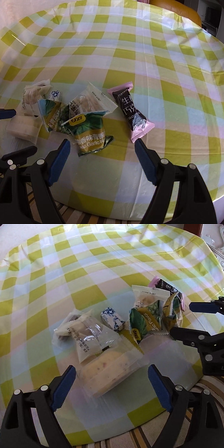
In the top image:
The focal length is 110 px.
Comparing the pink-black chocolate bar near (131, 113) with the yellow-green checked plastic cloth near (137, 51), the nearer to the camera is the pink-black chocolate bar.
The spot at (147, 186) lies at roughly 0.11 meters from the camera.
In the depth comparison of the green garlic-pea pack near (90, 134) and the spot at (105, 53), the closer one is the green garlic-pea pack near (90, 134).
